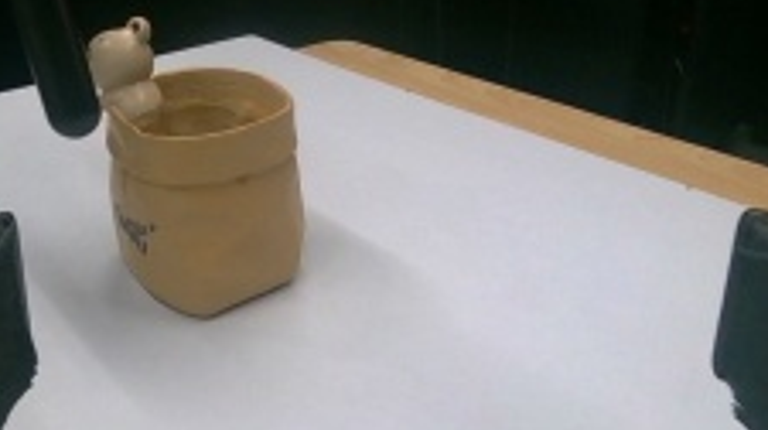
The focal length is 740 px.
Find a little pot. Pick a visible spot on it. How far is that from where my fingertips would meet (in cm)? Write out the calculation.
Where the fingertips would meet: pixel (361, 234), depth ≈ 11.2 cm
Little pot: pixel (203, 192), depth ≈ 26.6 cm
Ahead = object depth − fingertip depth = 26.6 − 11.2 = 15.4 cm
Right of the fingertips ≈ -4.4 cm
Down from the fingertips ≈ -0.6 cm
Total distance = √(ahead² + right² + down²) = √(15.4² + (-4.4)² + (-0.6)²) = 16.0 cm
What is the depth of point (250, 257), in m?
0.285
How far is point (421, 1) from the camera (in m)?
1.533
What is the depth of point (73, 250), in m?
0.337
